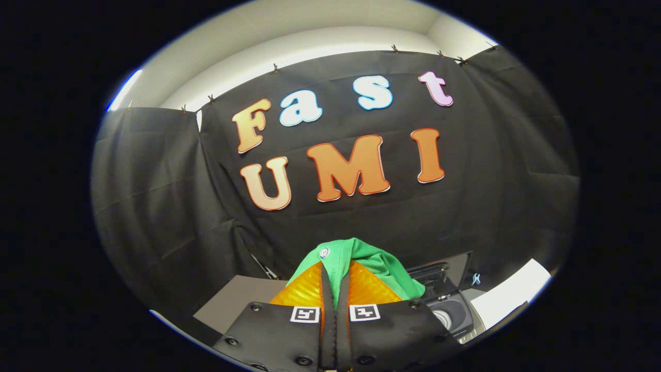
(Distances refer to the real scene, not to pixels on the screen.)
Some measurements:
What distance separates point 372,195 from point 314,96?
690 mm
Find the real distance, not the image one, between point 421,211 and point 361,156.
482 mm
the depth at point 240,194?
989 mm
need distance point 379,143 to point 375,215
438 mm
